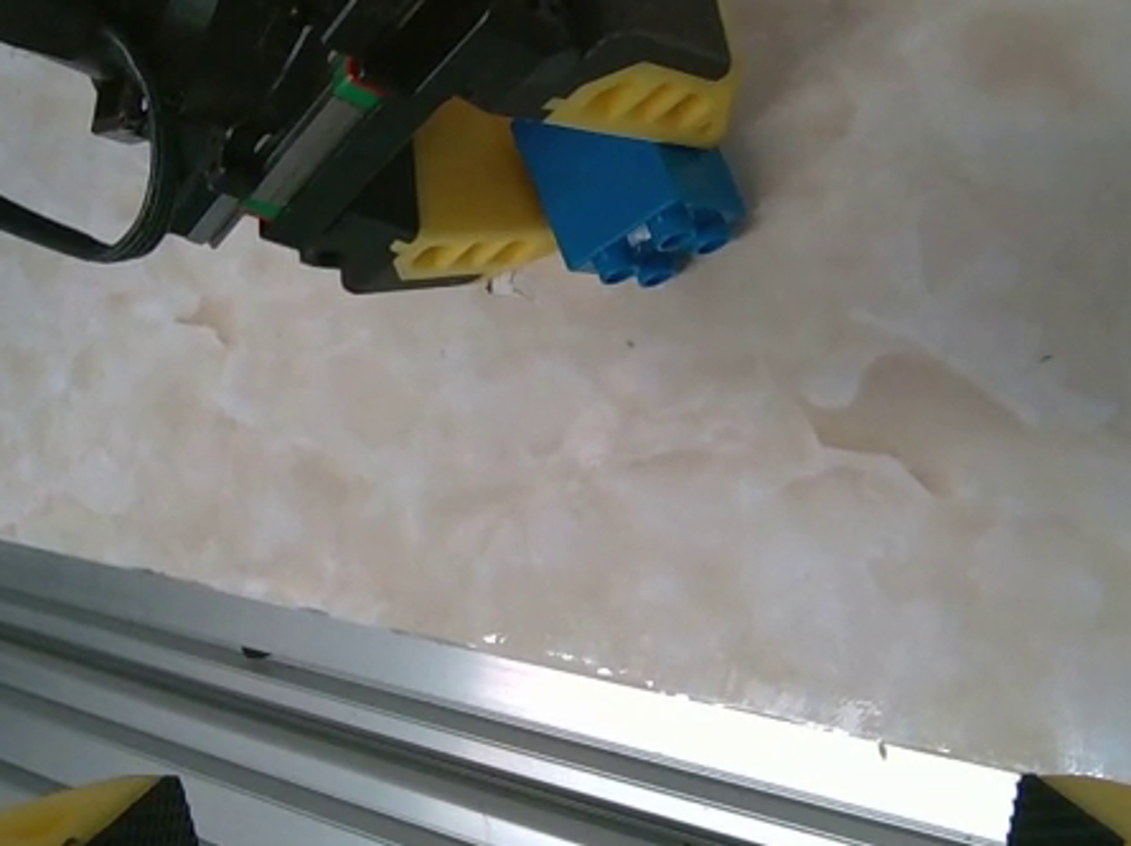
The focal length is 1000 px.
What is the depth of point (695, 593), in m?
0.243
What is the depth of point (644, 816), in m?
0.259
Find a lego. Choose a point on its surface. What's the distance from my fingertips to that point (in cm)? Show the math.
Where the fingertips would meet: pixel (604, 825), depth ≈ 9.3 cm
Lego: pixel (639, 209), depth ≈ 21.1 cm
Ahead = object depth - fingertip depth = 21.1 - 9.3 = 11.8 cm
Right of the fingertips ≈ 0.8 cm
Down from the fingertips ≈ -8.6 cm
Total distance = sqrt(ahead^2 + right^2 + down^2) = sqrt(11.8^2 + 0.8^2 + (-8.6)^2) = 14.6 cm
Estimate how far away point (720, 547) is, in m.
0.240
